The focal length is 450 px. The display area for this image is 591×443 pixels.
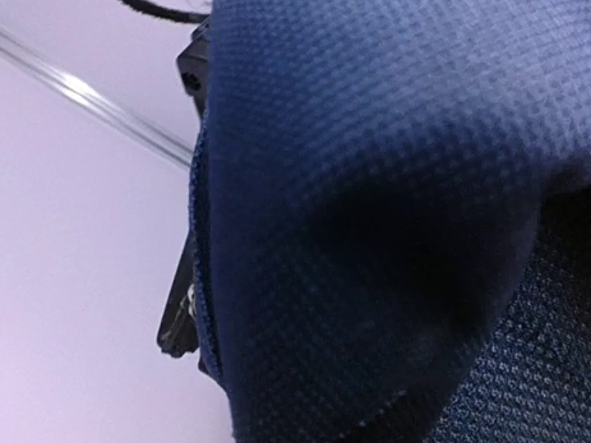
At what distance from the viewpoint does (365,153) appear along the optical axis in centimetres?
4.9

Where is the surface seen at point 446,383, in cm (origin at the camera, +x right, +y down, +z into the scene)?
(2.2, 2.4, 6.2)

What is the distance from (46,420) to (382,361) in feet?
1.681

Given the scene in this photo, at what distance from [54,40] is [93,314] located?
1.429 ft

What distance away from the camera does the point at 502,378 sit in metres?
0.067

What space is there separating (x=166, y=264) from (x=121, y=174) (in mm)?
159

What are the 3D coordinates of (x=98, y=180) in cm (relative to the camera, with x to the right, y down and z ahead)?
(-29.2, -5.8, 62.5)

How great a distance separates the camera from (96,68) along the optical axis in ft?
2.126

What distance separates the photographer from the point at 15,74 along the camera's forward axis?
60.6 centimetres

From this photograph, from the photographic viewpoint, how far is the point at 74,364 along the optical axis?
0.480 metres

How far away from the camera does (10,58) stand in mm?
613

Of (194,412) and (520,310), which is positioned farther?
(194,412)

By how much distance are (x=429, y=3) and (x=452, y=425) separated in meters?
0.064

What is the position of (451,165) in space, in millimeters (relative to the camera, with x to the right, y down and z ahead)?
(17, -6, 47)

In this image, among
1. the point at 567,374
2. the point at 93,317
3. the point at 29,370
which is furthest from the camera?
the point at 93,317

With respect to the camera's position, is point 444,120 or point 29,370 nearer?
point 444,120

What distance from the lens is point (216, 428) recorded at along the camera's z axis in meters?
0.548

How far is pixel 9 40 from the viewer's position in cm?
61.2

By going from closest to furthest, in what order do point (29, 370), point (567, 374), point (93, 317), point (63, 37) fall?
point (567, 374) → point (29, 370) → point (93, 317) → point (63, 37)

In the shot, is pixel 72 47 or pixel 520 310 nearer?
pixel 520 310

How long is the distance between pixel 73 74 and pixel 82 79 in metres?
0.018

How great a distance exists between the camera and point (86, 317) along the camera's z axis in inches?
20.43

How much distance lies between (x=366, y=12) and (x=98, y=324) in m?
0.562
